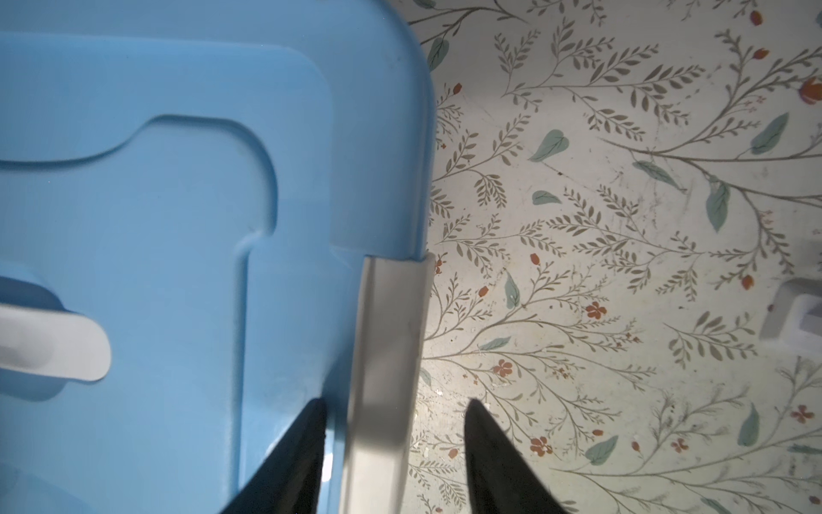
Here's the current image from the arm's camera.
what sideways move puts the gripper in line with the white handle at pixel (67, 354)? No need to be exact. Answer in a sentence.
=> To line the gripper up with the white handle at pixel (67, 354), it needs to move 0.12 m to the left.
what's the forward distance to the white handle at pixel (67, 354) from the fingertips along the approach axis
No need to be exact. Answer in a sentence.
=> Measured along the approach axis, the fingertips are short of the white handle at pixel (67, 354) by 0.02 m.
